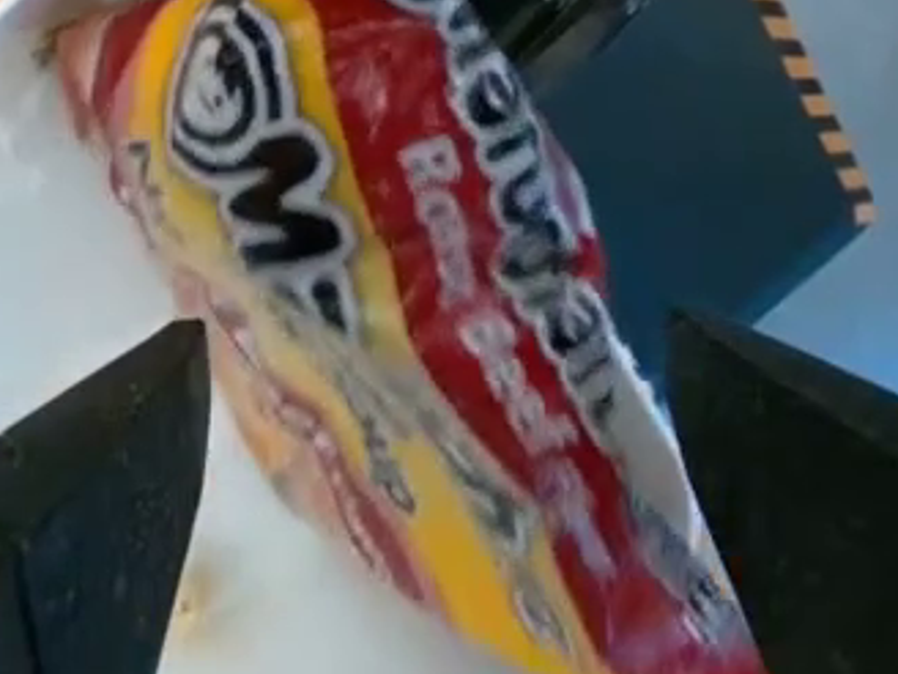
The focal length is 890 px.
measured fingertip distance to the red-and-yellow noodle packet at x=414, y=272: 0.02 m.
